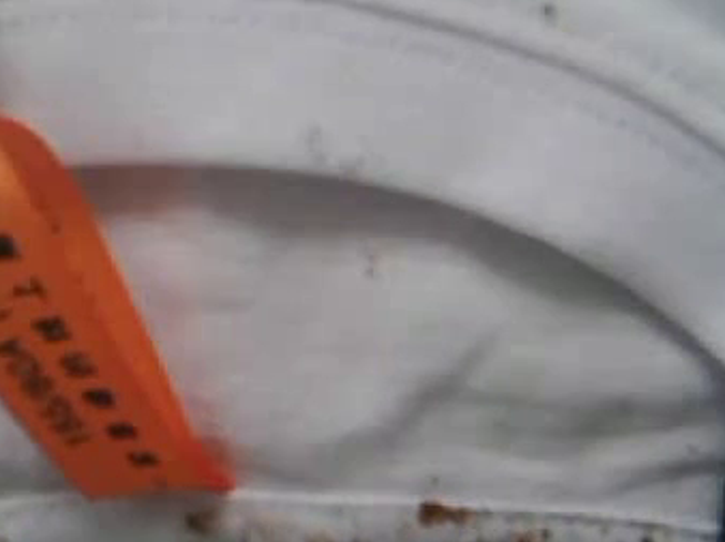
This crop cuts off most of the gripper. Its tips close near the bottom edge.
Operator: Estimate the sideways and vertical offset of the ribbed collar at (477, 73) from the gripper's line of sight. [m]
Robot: The horizontal and vertical correction to target the ribbed collar at (477, 73) is 0.016 metres right and 0.052 metres up.
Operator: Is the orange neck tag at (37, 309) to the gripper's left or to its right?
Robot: The lateral correction needed for the orange neck tag at (37, 309) is to the left.
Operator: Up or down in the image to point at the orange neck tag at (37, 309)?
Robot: In the wrist camera image, pointing straight at the orange neck tag at (37, 309) requires the gripper to move up.
